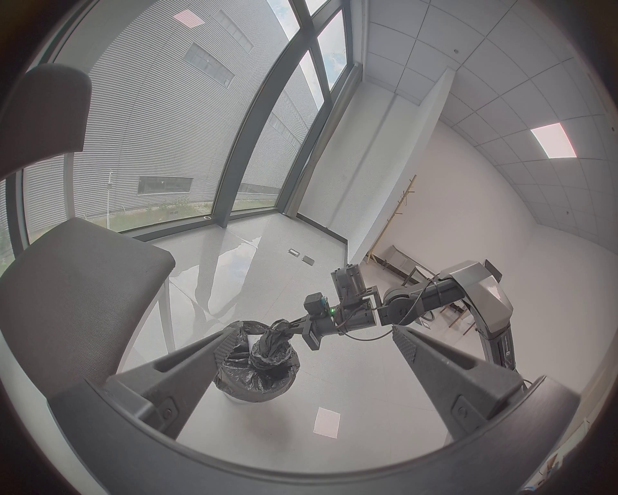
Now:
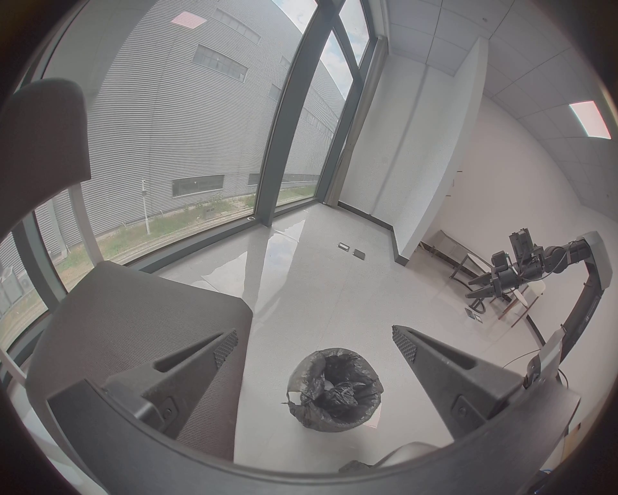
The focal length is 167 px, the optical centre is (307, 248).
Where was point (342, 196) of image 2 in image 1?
[301, 208]
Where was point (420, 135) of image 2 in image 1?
[379, 157]
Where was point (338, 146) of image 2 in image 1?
[301, 161]
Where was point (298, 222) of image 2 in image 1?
[254, 228]
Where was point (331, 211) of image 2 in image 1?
[289, 222]
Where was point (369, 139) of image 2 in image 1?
[331, 158]
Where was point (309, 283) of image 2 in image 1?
[253, 279]
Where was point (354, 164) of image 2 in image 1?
[315, 179]
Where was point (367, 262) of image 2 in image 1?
[315, 267]
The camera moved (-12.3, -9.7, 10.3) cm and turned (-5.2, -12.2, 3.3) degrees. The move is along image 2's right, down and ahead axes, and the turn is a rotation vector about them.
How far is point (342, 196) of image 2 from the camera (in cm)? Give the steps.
In image 1: (301, 208)
Lens distortion: small
With the camera's turn undone = (301, 208) rotated by (5.2, 12.2, -3.3) degrees = (334, 190)
Shift in x = 334 - 342 = -8 px, too small to triangulate
Estimated depth ≈ 286.3 cm
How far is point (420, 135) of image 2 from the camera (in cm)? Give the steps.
In image 1: (379, 157)
Lens distortion: too large to triangulate
Estimated depth ≈ 195.4 cm
